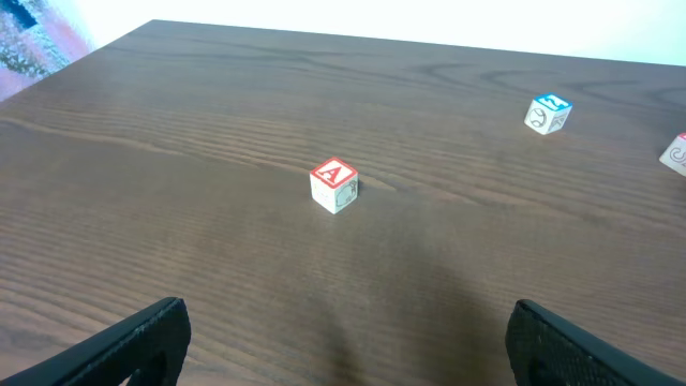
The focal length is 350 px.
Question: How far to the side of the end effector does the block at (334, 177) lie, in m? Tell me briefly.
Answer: Roughly 0.009 m left for the block at (334, 177).

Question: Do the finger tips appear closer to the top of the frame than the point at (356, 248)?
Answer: No.

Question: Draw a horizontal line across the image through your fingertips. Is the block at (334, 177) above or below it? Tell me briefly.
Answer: In the image, the block at (334, 177) is above the fingertips.

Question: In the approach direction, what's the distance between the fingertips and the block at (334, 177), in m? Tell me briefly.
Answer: 0.193 m ahead.

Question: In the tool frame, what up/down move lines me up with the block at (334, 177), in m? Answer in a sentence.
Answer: Move the gripper 0.042 m down.

